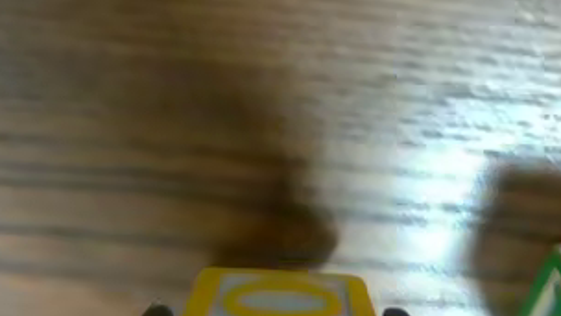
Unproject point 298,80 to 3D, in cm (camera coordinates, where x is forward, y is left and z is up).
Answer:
(9.6, -0.3, 1.3)

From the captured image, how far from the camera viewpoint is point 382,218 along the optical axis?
0.113m

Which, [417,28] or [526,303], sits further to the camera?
[526,303]

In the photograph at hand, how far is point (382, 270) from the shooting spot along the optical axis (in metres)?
0.120

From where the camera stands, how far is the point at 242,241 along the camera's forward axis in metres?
0.113

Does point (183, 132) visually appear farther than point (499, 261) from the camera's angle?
No

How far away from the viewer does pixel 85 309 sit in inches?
4.66

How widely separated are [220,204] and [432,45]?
4.6 cm

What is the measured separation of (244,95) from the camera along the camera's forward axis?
96mm

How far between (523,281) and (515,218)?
1.7 cm

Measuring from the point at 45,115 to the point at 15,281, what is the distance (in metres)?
0.037

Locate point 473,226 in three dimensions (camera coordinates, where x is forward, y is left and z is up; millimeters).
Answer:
(116, -37, -13)

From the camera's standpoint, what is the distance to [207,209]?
0.354 ft

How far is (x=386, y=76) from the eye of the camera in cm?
9.7

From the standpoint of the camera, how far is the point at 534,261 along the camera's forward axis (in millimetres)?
122

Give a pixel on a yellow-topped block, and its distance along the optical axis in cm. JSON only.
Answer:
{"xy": [279, 311], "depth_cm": 9.0}

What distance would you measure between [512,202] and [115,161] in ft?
0.239
